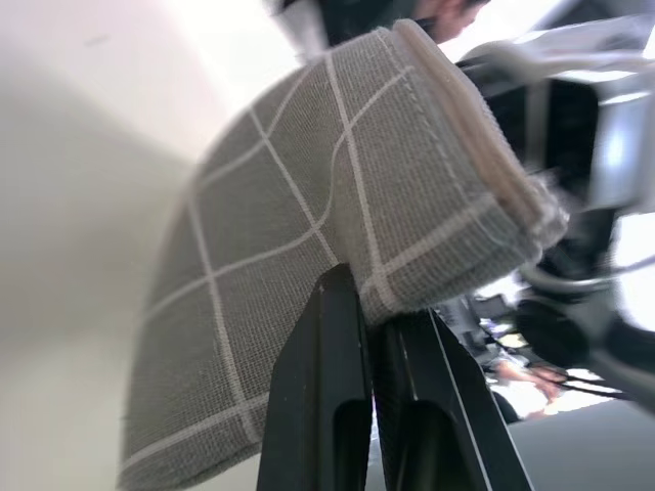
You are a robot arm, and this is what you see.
- far object point column 647, row 69 vs point column 406, row 362: Point column 647, row 69.
- spatial distance point column 208, row 230 to point column 406, row 362: 9.6cm.
- point column 403, row 320 observed depth: 6.8cm.
- depth at point column 381, row 237: 7.4cm.
- point column 208, row 230 distance from lens: 13.9cm.
